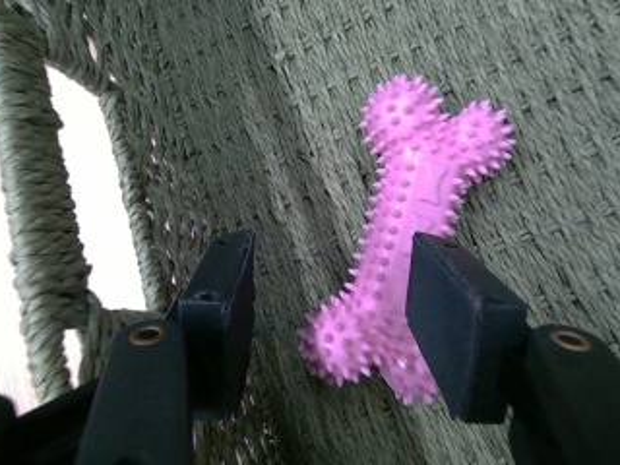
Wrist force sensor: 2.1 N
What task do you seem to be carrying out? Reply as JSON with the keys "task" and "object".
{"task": "apparently reaching to pick up or having just put down", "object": "pink spiky bone-shaped toy"}
Which is the closer of the two, pixel 405,361 or pixel 318,74?
pixel 405,361
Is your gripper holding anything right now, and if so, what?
Nothing; the jaws look open
Camera-to-pink spiky bone toy at 423,185 range, in centimeters? Number only.
15.8
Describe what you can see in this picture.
A pink, bone-shaped toy covered in small spikes lies on a greyish-green woven surface, with two dark gripper fingers in the foreground.
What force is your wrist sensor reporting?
2.1 N
